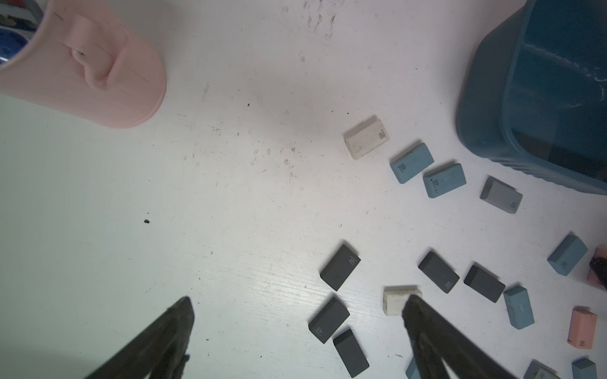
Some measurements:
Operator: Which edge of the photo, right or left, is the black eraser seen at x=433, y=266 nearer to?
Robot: right
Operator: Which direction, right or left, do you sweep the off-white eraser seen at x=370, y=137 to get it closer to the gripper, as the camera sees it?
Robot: left
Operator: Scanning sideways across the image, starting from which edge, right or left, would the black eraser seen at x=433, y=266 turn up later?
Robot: left
